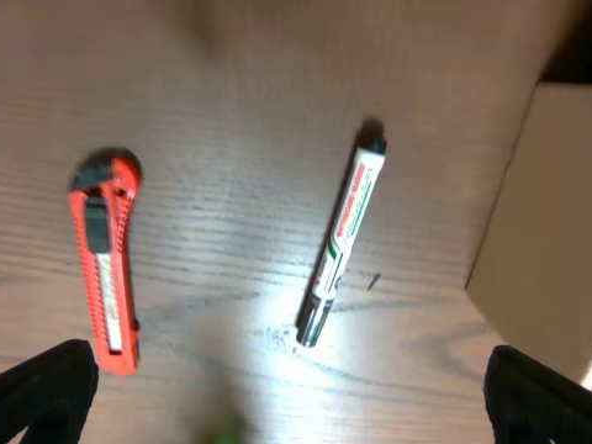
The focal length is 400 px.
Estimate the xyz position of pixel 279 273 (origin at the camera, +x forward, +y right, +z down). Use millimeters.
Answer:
(254, -11, 32)

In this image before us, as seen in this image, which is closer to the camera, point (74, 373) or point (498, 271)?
point (74, 373)

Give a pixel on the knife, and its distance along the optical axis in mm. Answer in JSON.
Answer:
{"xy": [106, 279], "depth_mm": 235}

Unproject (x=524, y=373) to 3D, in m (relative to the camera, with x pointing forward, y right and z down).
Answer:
(0.081, 0.046, 0.031)

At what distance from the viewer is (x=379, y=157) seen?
21.4 cm

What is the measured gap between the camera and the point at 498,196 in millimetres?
238

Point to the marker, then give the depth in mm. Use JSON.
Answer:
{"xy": [339, 234], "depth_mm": 232}

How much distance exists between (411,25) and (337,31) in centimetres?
3.8

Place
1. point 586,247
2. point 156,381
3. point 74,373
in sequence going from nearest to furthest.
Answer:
point 74,373
point 586,247
point 156,381

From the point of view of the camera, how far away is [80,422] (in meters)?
0.091

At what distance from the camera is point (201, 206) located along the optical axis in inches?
9.20

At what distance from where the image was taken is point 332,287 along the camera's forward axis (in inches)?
9.65

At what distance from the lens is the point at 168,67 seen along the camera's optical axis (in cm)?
20.3

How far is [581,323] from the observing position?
0.164m

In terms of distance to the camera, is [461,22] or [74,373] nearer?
[74,373]

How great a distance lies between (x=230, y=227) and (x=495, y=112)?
164 millimetres

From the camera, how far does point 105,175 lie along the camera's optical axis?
0.213 meters

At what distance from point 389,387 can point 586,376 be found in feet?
0.510

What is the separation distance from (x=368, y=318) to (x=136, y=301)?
6.04 inches
